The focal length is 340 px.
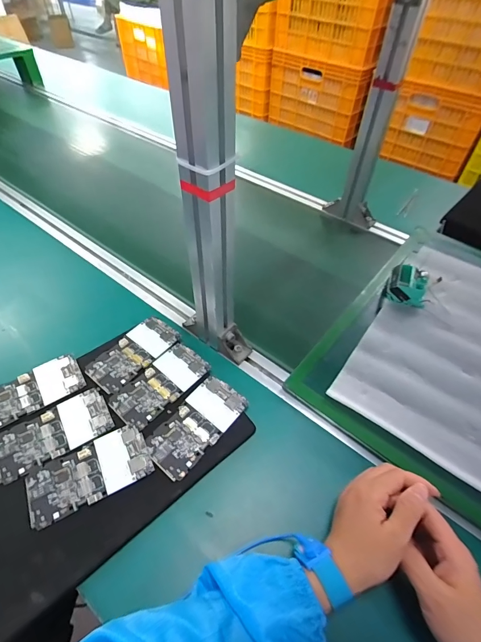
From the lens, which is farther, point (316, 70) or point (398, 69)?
point (316, 70)

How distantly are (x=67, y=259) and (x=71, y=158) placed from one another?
2.483ft

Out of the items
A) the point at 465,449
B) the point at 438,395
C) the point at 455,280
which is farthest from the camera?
the point at 455,280

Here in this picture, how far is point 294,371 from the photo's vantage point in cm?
48.9

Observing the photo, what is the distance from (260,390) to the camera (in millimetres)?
478

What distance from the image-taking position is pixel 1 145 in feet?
3.752

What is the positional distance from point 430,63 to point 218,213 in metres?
1.392

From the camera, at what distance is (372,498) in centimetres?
32.7

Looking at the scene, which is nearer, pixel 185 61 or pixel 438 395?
pixel 185 61

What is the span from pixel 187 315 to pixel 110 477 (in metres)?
0.264

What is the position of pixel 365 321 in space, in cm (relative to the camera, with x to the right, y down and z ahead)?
(19.4, 0.0, 52.6)

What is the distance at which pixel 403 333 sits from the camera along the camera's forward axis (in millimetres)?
528

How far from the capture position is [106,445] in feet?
1.336

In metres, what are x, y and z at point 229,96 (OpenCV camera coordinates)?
(-0.009, -0.182, 0.275)

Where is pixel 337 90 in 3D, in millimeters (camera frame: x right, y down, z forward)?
(426, -1010, 1490)

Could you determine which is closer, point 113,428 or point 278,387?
point 113,428

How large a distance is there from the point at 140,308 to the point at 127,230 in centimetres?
86.2

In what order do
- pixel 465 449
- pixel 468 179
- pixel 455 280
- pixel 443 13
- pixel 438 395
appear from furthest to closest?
pixel 468 179 → pixel 443 13 → pixel 455 280 → pixel 438 395 → pixel 465 449

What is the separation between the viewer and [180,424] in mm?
426

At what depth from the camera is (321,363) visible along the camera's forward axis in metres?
0.485

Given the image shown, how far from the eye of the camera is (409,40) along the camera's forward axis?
1.646ft

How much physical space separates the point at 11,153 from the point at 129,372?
3.706 ft

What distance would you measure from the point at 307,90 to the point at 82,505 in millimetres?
1843
